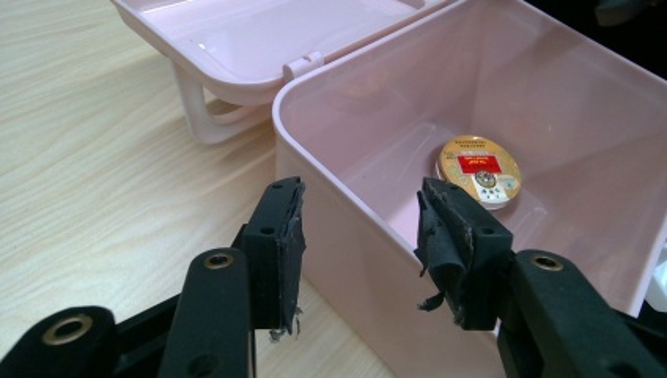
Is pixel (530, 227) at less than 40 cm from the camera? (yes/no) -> Yes
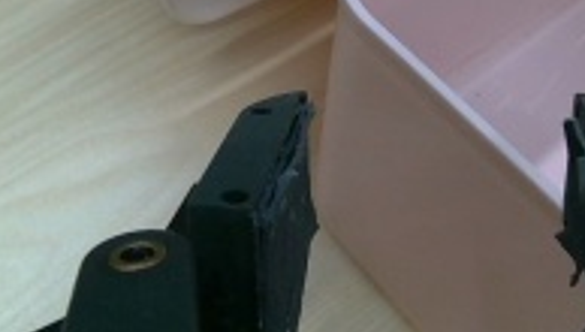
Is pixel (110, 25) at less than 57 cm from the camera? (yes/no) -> Yes
